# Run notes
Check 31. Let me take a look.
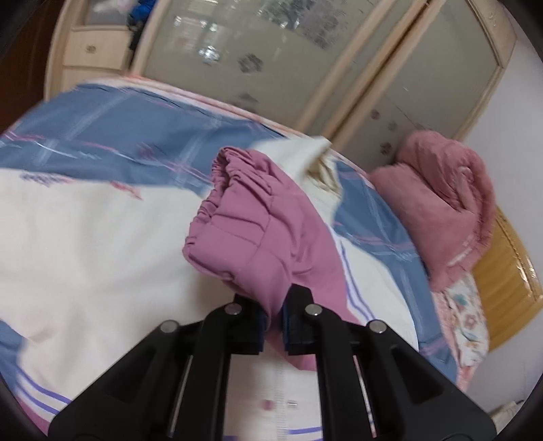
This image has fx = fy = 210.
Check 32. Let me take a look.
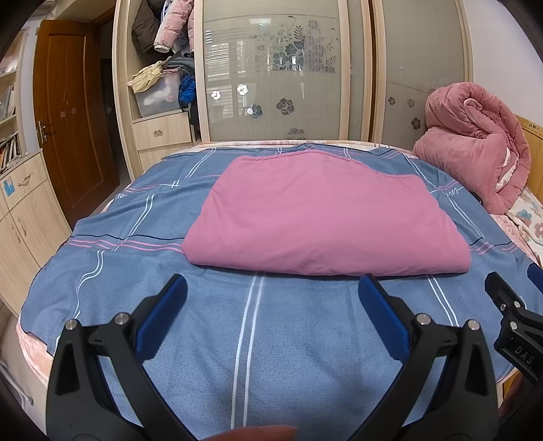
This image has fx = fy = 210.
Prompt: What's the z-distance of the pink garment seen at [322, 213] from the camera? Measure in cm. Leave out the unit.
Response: 32.1

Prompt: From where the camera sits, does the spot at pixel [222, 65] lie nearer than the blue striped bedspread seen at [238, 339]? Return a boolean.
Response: False

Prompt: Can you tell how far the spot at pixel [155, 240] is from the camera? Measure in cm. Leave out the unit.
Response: 36.3

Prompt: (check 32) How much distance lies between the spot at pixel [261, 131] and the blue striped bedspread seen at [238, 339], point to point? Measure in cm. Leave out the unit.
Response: 106.2

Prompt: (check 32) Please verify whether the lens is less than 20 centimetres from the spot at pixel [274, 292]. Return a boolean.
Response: False

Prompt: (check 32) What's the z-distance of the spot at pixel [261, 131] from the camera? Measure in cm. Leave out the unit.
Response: 108.4

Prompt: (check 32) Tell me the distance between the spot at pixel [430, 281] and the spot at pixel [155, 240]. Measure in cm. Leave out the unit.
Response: 52.2

